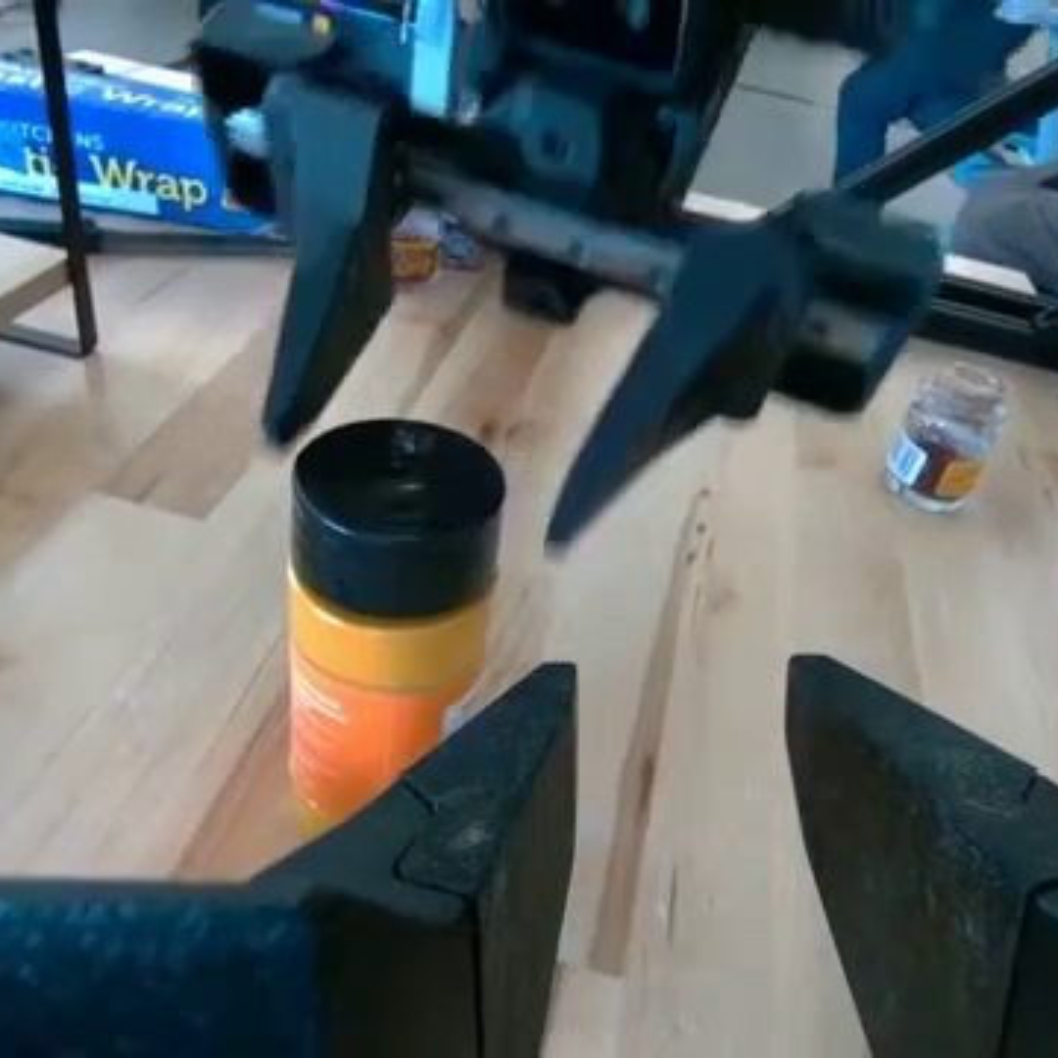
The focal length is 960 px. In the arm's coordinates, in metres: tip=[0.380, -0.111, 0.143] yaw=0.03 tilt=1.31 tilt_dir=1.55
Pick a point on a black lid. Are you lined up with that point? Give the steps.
Black lid: pixel (392, 601)
Where the gripper would land if lowered straight down: below the picture
Error right in the picture ≈ -0.040 m
Error up in the picture ≈ 0.068 m
Picture right, in the arm's axes = (cos(yaw), sin(yaw)) = (cos(0.03), sin(0.03)) = (1.000, 0.030)
Picture up, in the arm's axes = (-sin(yaw), cos(yaw)) = (-0.030, 1.000)
Move = error right × picture right + error up × picture up = -0.040 × (1.000, 0.030) + 0.068 × (-0.030, 1.000) = (-0.042, 0.067) m
Target = tip + move = (0.380, -0.111) + (-0.042, 0.067) = (0.338, -0.044) m
Distance to move = √((-0.042)² + 0.067²) = 0.079 m
Lined up (within 0.02 m)? 0.079 ≥ 0.02, so no
